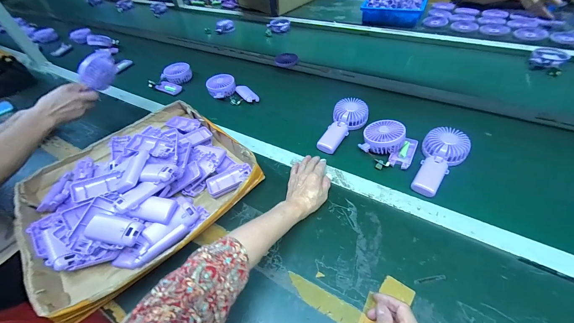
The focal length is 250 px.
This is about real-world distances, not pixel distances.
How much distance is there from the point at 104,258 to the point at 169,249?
0.419ft

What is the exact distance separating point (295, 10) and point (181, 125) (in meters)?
1.044

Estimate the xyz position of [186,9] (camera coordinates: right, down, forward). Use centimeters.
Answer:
(-66.8, -101.1, 163.8)

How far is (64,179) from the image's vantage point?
1.837 feet

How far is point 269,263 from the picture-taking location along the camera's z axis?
16.78 inches

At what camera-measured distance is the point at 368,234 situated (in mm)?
448

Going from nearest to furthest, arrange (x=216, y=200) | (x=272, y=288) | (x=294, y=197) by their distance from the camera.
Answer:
1. (x=272, y=288)
2. (x=294, y=197)
3. (x=216, y=200)

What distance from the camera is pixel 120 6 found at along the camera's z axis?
182.0cm

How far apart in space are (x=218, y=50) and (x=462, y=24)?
100.3 cm

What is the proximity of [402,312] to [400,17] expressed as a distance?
3.778ft

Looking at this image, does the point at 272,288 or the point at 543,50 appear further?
the point at 543,50

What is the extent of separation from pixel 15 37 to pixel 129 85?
2.434 ft

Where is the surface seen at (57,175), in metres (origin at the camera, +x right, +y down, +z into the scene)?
(-0.551, 0.033, 0.592)

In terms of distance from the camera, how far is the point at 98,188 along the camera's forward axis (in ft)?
1.606

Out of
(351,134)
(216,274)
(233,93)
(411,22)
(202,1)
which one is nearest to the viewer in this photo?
(216,274)

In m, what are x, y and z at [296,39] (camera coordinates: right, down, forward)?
(0.044, -0.596, 1.206)

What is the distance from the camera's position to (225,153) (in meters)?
0.585

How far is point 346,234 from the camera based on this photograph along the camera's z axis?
450 mm

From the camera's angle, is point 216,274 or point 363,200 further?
point 363,200

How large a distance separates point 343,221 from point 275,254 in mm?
141

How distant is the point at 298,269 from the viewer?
41.5cm

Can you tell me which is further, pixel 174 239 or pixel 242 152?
pixel 242 152

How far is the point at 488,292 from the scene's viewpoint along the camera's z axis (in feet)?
1.221
